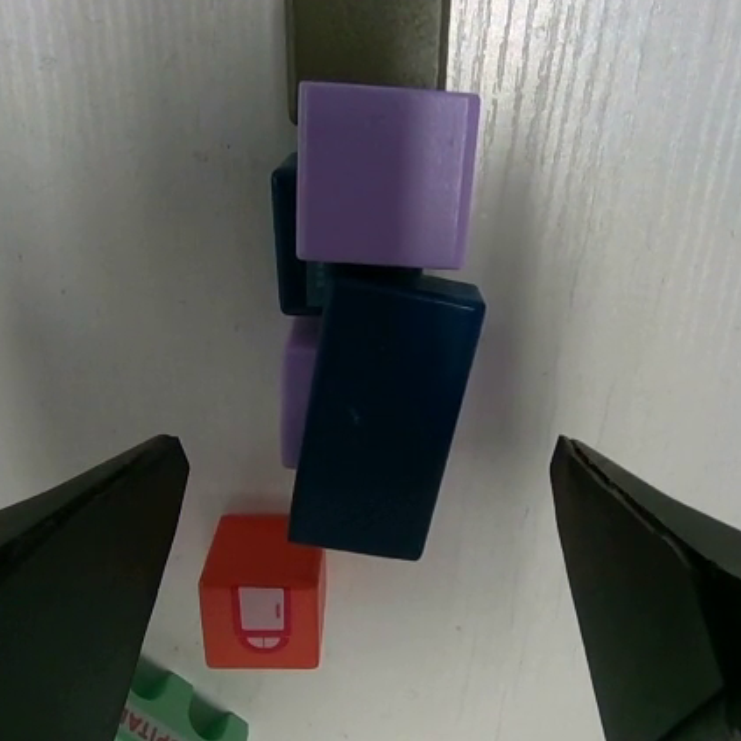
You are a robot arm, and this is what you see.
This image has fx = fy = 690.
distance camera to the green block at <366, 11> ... 11.9 centimetres
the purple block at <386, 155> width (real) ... 3.0 centimetres
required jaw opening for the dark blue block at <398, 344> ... 2.9 centimetres
